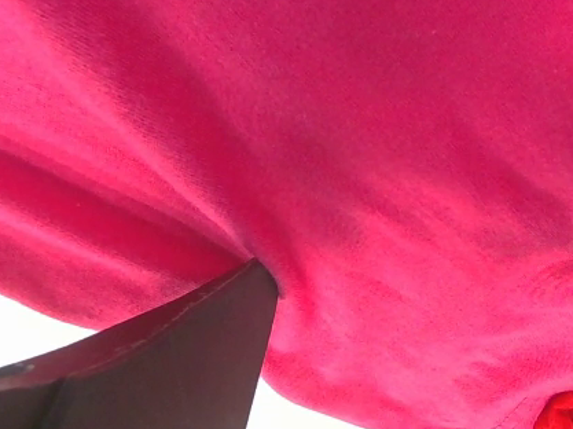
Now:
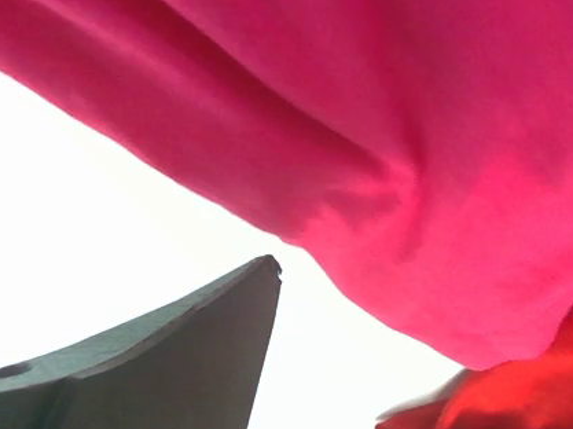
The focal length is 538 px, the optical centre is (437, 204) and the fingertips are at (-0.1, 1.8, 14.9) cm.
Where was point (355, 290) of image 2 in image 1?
[296, 392]
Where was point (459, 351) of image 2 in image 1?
out of view
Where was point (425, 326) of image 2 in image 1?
[388, 420]
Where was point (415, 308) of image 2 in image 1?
[369, 404]
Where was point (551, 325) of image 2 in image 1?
[524, 423]
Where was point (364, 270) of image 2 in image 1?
[301, 373]
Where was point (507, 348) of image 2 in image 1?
out of view
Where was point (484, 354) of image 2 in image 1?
out of view
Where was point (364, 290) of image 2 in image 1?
[306, 392]
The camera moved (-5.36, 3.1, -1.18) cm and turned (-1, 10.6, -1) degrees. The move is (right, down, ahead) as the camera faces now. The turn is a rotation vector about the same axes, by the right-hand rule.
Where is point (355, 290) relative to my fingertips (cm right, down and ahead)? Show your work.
Match in image 1: (296, 392)
Lens distortion: small
Corrected for the turn = (296, 392) rotated by (1, -10.6, 1) degrees = (181, 391)
Shift in x = 181 − 355 = -174 px
Pixels from centre = 181 − 437 = -256 px
Depth = (focal length × move right − pixels from centre × move ahead) / shift = (538 × (-5.36) − (-256) × (-1.18)) / (-174) = (-2883.68 − 302.08) / (-174) = -3185.76 / (-174) = 18.3 cm
Right of the camera = (x − centre x) × depth / focal length = (355 − 437) × 18.3 / 538 = -2.8 cm
Down from the camera = (y − centre y) × depth / focal length = (290 − 204) × 18.3 / 538 = 2.9 cm
Offset = (right, down, depth) − fingertips = (-2.8, 2.9, 18.3) − (-0.1, 1.8, 14.9) = (-2.7, 1.1, 3.4) cm
Between the fingers? no
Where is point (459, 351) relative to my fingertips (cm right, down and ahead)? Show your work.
Match in image 1: out of view, so can't triangulate
Depth ≈ 22.7 cm
Right of the camera = (x − centre x) × depth / focal length = (459 − 437) × 22.7 / 538 = 0.9 cm
Down from the camera = (y − centre y) × depth / focal length = (351 − 204) × 22.7 / 538 = 6.2 cm
Offset = (right, down, depth) − fingertips = (0.9, 6.2, 22.7) − (-0.1, 1.8, 14.9) = (1.0, 4.4, 7.8) cm
Between the fingers? no
